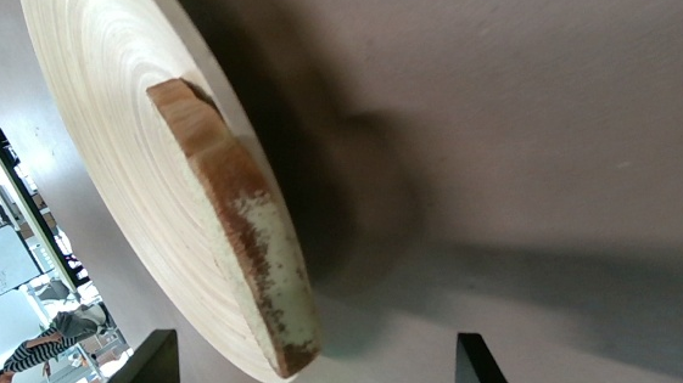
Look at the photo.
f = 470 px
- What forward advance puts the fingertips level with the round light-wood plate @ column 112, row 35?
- about 136 millimeters
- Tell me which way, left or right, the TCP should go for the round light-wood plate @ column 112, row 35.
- left
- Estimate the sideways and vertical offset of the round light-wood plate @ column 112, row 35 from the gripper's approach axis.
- left: 133 millimeters; up: 127 millimeters
